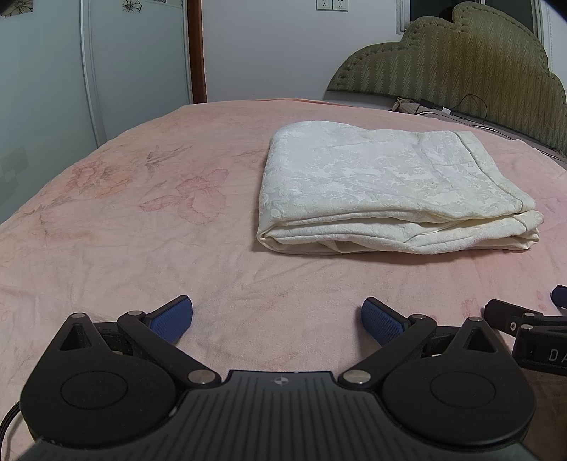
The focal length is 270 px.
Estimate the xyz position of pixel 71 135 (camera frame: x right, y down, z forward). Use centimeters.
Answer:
(-65.7, -31.8, 58.0)

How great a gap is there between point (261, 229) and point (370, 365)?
11.9 cm

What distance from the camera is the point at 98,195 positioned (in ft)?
0.79

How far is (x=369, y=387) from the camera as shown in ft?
0.18

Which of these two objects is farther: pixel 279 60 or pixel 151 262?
pixel 279 60

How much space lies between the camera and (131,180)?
0.27 m

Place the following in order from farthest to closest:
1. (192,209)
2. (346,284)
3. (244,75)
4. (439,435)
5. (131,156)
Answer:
(244,75) > (131,156) > (192,209) > (346,284) > (439,435)

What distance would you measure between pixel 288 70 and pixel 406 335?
152.4 cm

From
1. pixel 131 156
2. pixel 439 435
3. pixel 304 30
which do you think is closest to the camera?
pixel 439 435

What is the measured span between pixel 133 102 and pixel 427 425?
1.23 m

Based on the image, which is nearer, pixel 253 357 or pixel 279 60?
pixel 253 357

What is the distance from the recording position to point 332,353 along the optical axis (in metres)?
0.12

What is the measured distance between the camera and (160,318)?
9.9 cm

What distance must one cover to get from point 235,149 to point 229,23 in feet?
4.47

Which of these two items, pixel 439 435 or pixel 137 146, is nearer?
pixel 439 435

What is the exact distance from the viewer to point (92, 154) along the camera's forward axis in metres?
0.34

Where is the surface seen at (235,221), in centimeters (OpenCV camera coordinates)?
(-3.6, -1.3, 20.9)

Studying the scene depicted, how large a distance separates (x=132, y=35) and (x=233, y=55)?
0.66 m

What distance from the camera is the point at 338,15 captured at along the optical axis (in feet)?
3.32

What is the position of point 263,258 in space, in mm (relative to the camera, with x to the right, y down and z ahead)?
(-12, 14, 175)

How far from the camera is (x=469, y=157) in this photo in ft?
0.82

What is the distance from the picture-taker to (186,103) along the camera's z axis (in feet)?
4.35

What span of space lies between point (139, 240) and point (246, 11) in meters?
1.54
